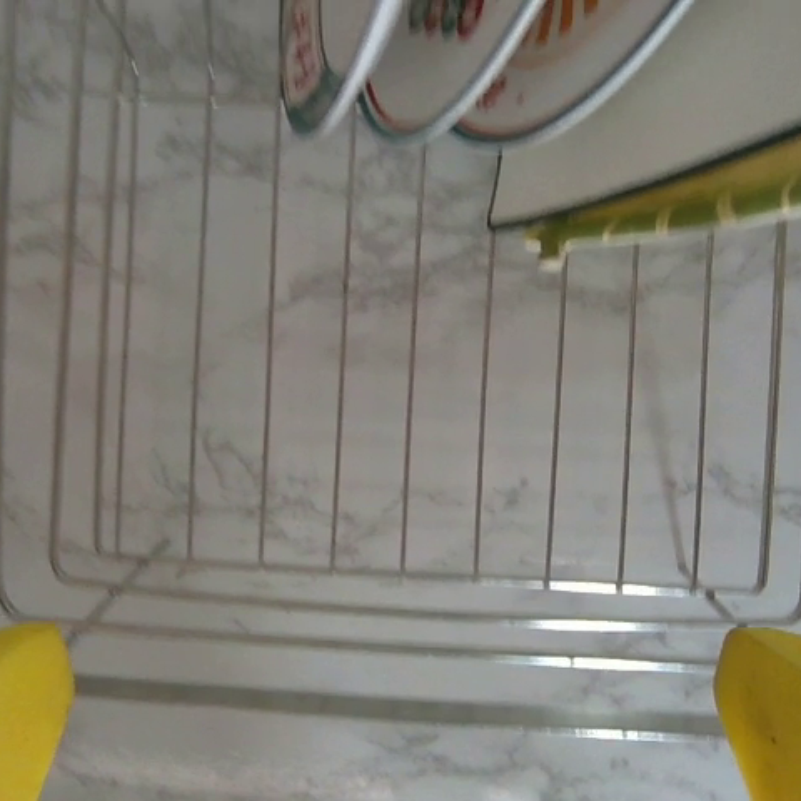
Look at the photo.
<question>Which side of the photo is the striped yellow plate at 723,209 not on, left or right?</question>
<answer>Left</answer>
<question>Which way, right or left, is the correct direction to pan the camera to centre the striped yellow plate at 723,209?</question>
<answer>Right</answer>
